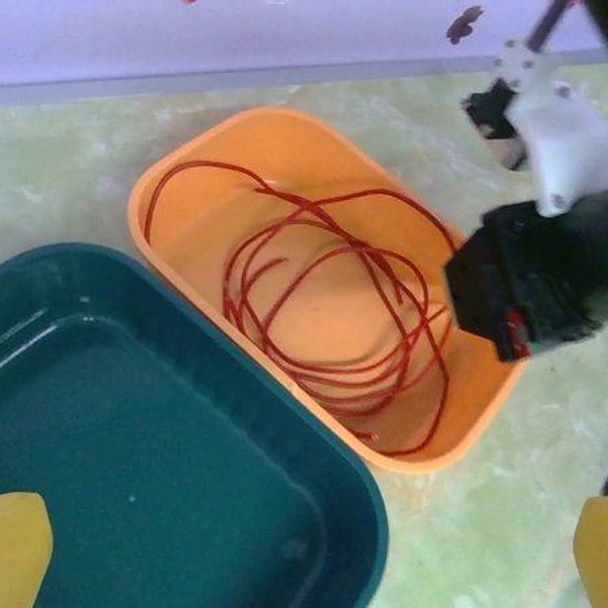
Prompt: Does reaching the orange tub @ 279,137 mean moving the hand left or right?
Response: left

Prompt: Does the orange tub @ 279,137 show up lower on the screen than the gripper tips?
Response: no

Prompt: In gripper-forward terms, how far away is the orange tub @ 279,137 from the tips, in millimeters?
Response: 321 millimeters

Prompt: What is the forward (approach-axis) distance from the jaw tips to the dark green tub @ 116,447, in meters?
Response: 0.158 meters

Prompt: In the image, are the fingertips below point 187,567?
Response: no

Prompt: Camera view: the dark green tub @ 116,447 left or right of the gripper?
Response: left

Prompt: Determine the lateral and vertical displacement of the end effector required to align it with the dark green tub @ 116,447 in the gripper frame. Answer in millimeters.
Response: left by 111 millimeters and down by 136 millimeters

